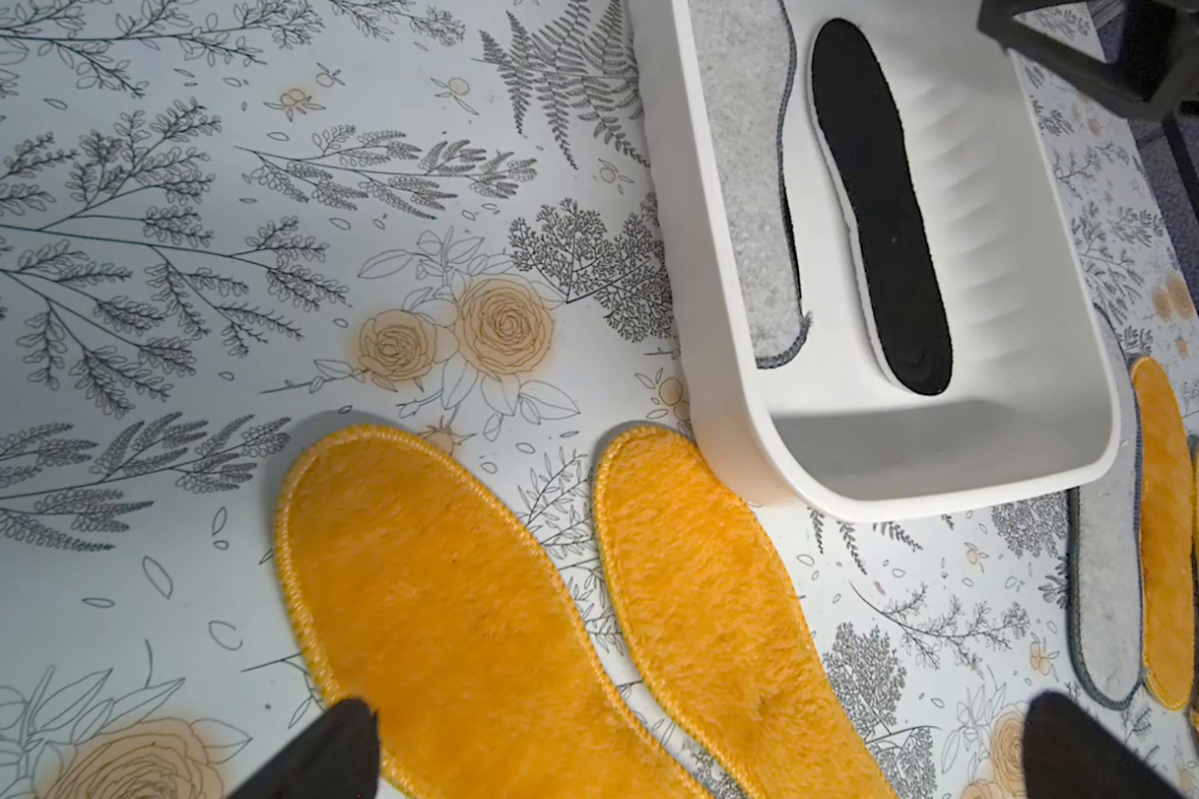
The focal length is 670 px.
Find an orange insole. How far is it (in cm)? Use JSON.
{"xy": [429, 600], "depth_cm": 22.1}
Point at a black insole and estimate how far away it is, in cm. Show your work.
Pixel: (855, 111)
Edges: (832, 20), (932, 394)
Apparent size = sqrt((932 - 832)^2 + (394 - 20)^2) = 387 px
Physical size ≈ 23.1 cm
Distance = focal length * physical size / apparent size = 670 * 23.1 / 387 = 40.0 cm
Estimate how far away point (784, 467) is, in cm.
23.1
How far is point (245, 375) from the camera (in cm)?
22.0
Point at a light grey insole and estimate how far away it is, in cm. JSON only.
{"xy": [737, 13], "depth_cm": 36.9}
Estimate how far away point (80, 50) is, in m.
0.222
